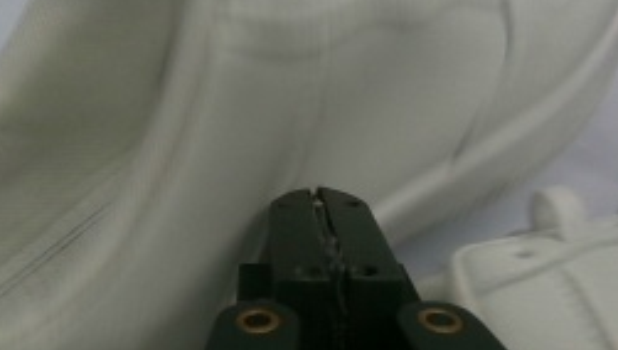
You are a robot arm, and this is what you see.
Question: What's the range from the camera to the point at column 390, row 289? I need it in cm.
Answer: 8.0 cm.

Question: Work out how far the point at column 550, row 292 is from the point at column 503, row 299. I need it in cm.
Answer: 1.0 cm.

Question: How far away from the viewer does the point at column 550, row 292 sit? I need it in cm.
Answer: 12.1 cm.

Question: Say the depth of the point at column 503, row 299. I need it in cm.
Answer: 12.1 cm.

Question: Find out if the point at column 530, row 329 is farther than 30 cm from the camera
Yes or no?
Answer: No.

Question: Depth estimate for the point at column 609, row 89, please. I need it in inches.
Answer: 11.0 in.

